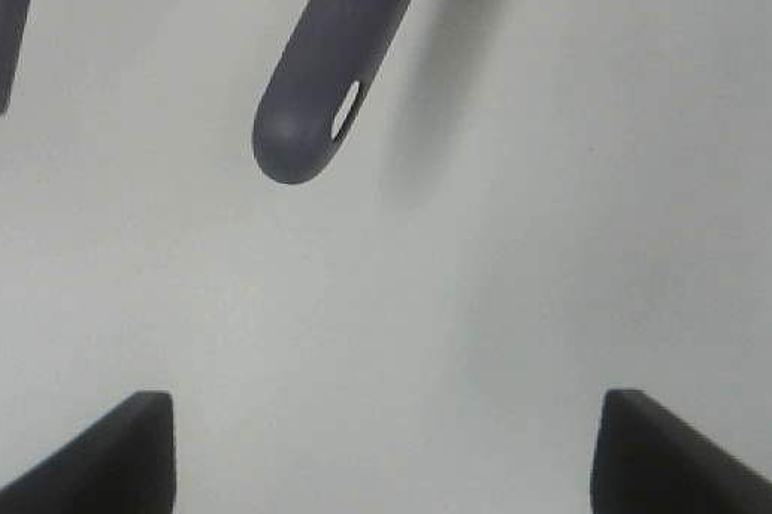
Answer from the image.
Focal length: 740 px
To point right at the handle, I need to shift 7 mm left and 56 mm up.
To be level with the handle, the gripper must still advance 146 mm.
